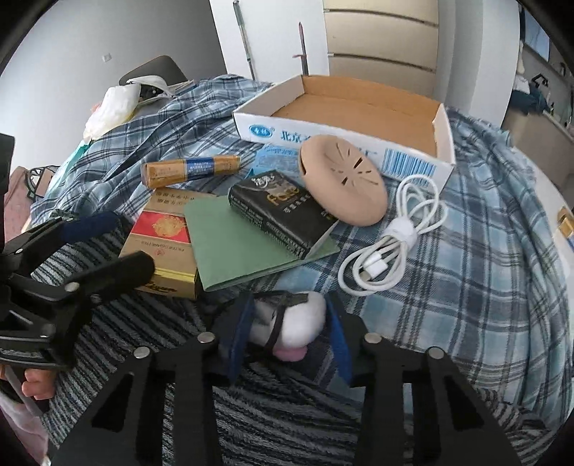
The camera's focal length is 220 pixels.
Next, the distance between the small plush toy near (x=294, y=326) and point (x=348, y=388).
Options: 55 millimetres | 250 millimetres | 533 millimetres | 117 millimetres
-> 55 millimetres
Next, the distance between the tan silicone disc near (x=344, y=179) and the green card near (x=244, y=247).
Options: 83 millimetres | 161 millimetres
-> 83 millimetres
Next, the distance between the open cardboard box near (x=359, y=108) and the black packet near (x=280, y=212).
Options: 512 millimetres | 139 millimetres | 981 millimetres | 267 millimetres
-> 267 millimetres
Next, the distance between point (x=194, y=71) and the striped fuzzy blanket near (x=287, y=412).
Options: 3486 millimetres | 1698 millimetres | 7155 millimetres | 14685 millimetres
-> 3486 millimetres
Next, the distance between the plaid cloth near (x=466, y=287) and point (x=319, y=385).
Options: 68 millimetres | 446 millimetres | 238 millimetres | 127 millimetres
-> 127 millimetres
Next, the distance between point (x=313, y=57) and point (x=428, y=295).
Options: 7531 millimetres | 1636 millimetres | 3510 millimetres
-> 1636 millimetres
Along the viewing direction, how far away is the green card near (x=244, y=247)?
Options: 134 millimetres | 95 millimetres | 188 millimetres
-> 134 millimetres
